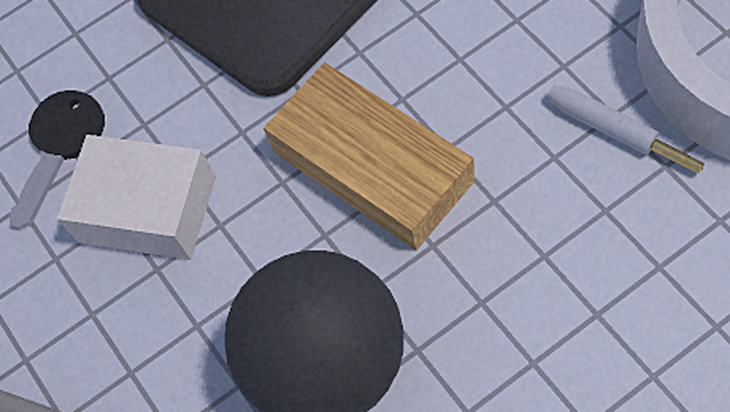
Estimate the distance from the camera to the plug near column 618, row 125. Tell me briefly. That's 0.346 m.
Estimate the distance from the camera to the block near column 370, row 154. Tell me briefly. That's 0.344 m.
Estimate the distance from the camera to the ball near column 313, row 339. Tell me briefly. That's 0.281 m.
